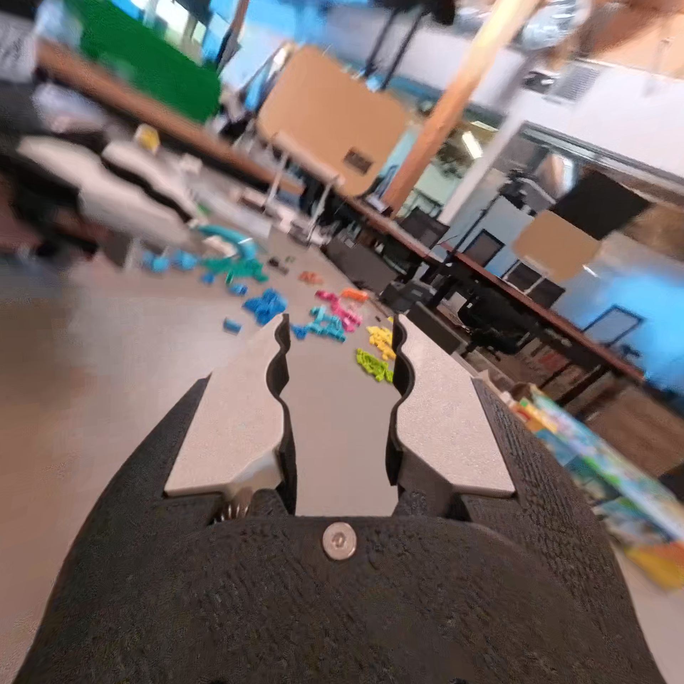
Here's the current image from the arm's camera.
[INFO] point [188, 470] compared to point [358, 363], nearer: Point [188, 470]
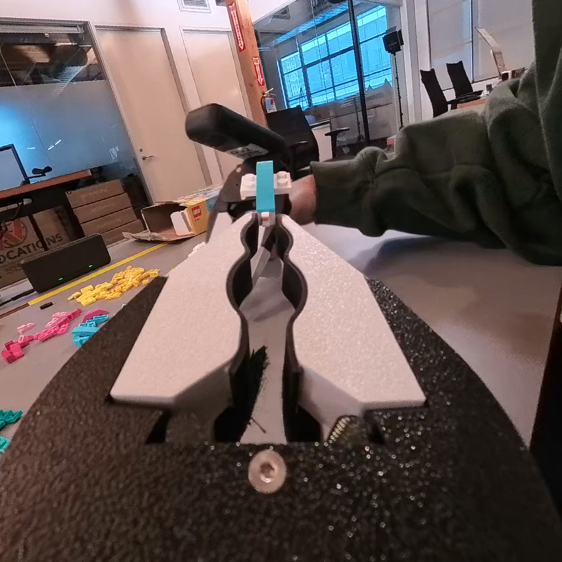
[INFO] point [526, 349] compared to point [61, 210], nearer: Point [526, 349]
